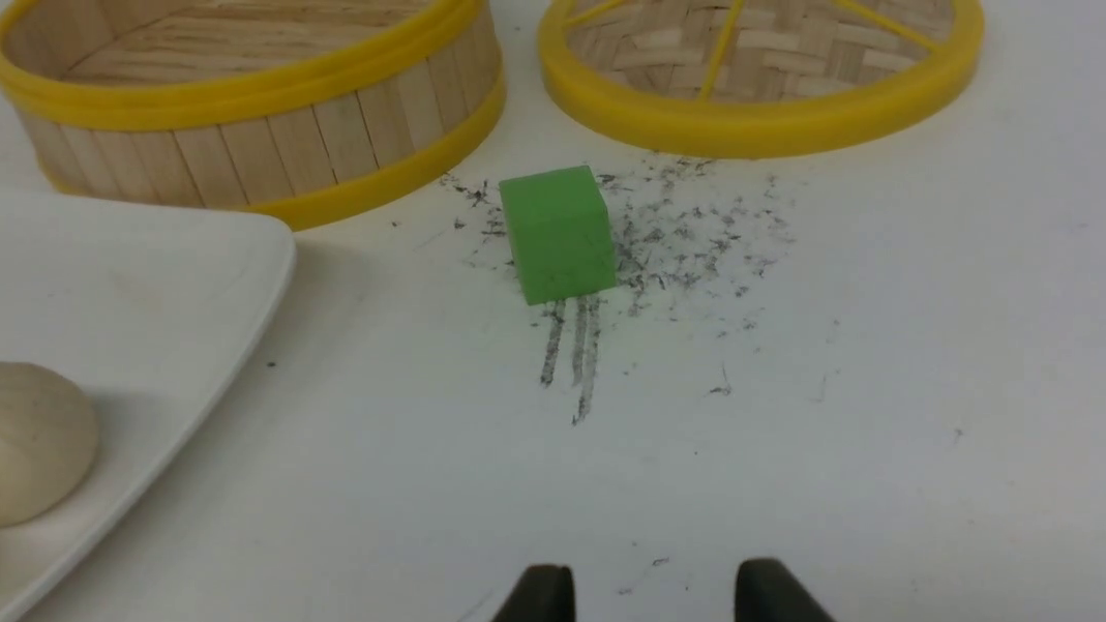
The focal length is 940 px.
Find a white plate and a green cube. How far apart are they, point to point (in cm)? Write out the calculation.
White plate: pixel (122, 293), depth ≈ 36.7 cm
Green cube: pixel (555, 208), depth ≈ 33.5 cm
Offset across the image ≈ 17.2 cm
Depth offset = 36.7 − 33.5 = 3.2 cm
Straight-line distance = √(offset across the image² + depth offset²) = √(17.2² + 3.2²) = 17.5 cm
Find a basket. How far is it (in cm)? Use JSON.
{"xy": [288, 110], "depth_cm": 36.6}
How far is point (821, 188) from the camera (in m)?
0.390
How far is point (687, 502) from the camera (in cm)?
27.6
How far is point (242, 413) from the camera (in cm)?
32.0
